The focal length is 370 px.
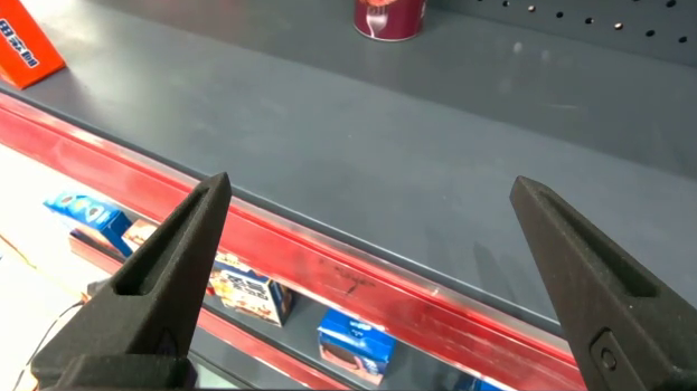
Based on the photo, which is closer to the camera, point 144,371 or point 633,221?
point 144,371

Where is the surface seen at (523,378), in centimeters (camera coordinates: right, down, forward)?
(9.5, 10.0, 19.7)

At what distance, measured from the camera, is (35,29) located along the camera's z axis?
28.2 cm

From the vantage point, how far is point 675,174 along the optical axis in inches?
9.39

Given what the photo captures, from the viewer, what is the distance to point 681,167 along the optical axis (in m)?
0.24

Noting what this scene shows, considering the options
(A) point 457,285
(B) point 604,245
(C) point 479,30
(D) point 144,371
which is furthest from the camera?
(C) point 479,30

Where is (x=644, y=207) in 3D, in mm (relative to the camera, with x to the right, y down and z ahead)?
(184, 7, 224)

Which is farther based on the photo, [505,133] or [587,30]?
[587,30]

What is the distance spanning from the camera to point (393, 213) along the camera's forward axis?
0.22 meters

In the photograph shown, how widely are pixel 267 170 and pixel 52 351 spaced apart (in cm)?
18.7

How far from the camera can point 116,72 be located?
31.4 centimetres

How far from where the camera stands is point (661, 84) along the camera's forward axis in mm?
294

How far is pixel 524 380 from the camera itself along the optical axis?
7.78 inches

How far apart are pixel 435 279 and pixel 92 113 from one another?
0.931 feet

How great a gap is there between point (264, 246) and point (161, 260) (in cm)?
15.1

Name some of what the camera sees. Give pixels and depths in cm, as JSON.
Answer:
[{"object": "grey shelf", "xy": [440, 142], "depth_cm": 25.9}]

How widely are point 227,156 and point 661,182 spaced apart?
28.8cm

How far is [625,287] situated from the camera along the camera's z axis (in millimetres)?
82
